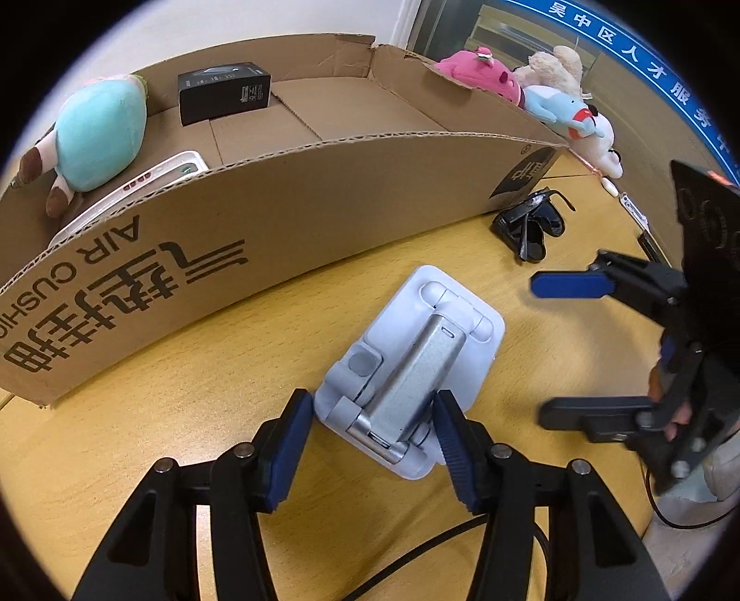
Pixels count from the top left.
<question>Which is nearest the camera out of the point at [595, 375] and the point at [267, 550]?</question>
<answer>point at [267, 550]</answer>
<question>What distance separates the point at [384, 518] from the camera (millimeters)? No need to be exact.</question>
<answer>108</answer>
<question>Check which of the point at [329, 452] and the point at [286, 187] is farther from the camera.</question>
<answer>point at [329, 452]</answer>
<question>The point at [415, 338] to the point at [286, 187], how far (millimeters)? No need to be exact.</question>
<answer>84</answer>
